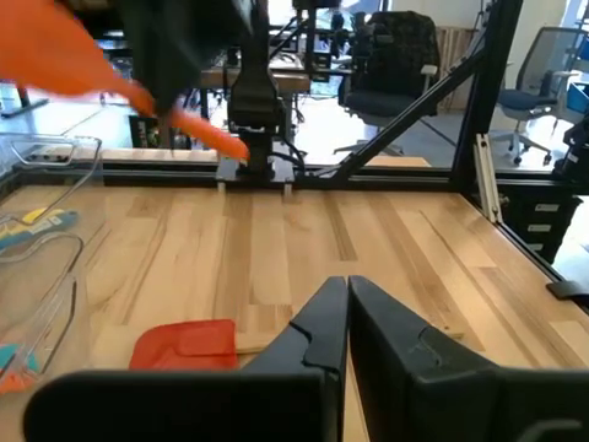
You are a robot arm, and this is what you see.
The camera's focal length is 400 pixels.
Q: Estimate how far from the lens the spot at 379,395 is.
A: 0.073 m
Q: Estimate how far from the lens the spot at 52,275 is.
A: 0.436 m
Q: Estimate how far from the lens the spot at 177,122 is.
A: 0.225 m
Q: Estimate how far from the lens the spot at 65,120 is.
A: 3.578 m
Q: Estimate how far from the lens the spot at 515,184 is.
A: 0.688 m
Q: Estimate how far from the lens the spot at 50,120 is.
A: 3.557 m
